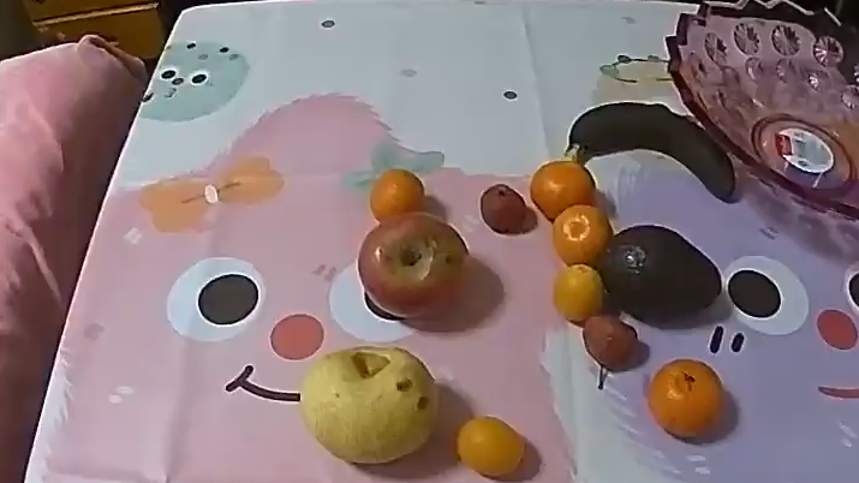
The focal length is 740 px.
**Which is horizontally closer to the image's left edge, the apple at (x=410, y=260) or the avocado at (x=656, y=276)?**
The apple.

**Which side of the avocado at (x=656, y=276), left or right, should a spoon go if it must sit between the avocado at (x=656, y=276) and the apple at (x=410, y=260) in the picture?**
Left.

